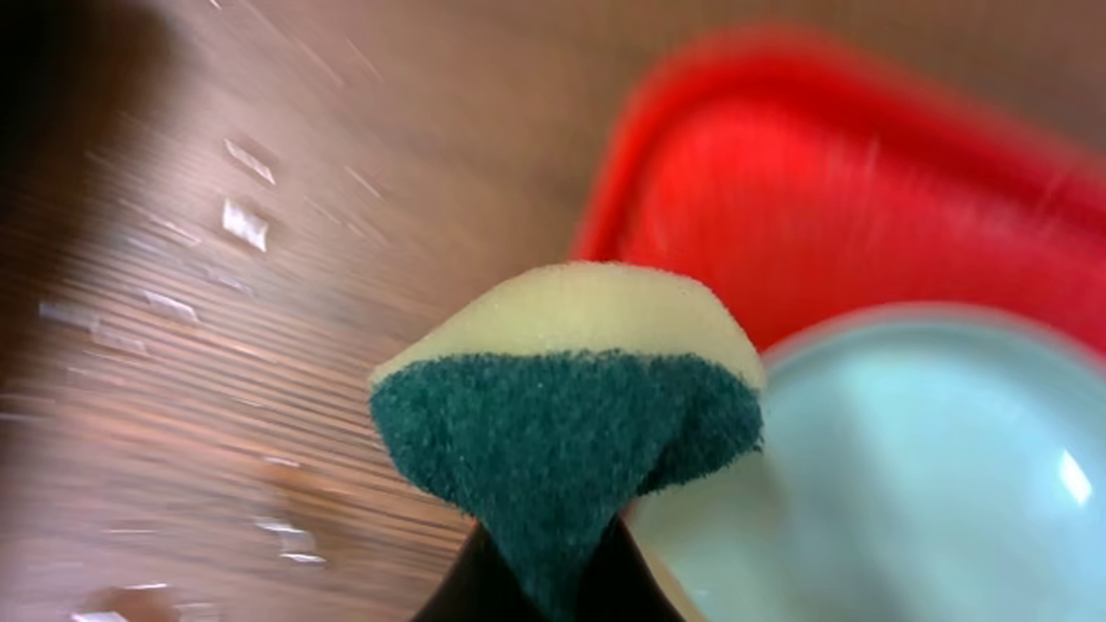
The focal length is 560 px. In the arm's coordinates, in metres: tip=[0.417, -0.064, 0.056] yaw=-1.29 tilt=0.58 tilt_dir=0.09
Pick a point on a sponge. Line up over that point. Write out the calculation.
Sponge: pixel (571, 406)
Where the gripper would land: (548, 511)
Offset right in the image ~ -0.001 m
Offset up in the image ~ 0.020 m
Image right, in the arm's axes = (cos(yaw), sin(yaw)) = (cos(-1.29), sin(-1.29)) = (0.277, -0.961)
Image up, in the arm's axes = (-sin(yaw), cos(yaw)) = (0.961, 0.277)
Move = offset right * image right + offset up * image up = -0.001 * (0.277, -0.961) + 0.020 * (0.961, 0.277) = (0.019, 0.007) m
Goal = tip + move = (0.417, -0.064) + (0.019, 0.007) = (0.436, -0.057) m
Length of the move = sqrt(0.019**2 + 0.007**2) = 0.02025 m
Lined up before moving (within 0.02 m)? 0.02025 >= 0.02, so no
